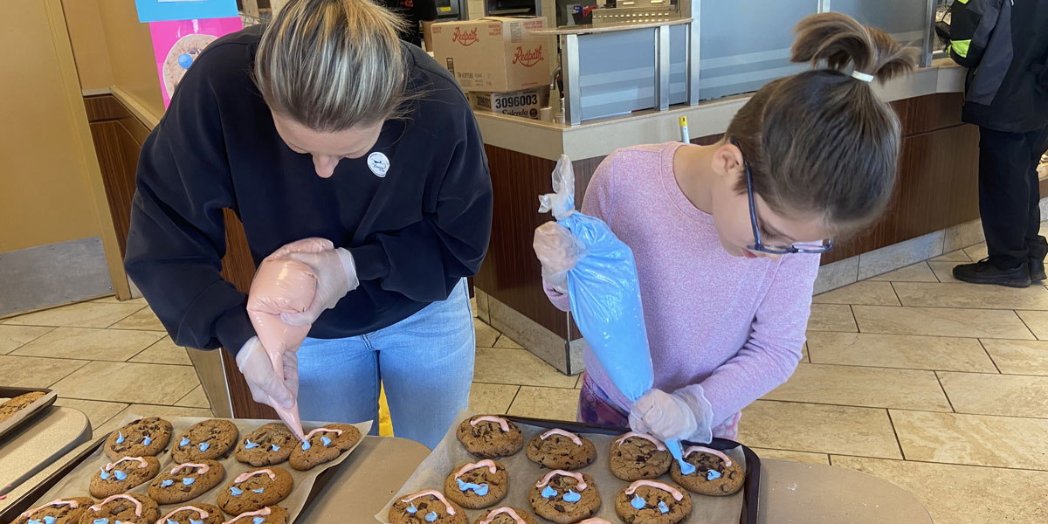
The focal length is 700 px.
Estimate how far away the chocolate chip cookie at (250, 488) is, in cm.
109.5
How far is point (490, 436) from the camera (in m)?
1.17
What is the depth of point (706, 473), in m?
1.05
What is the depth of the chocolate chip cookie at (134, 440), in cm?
121.7
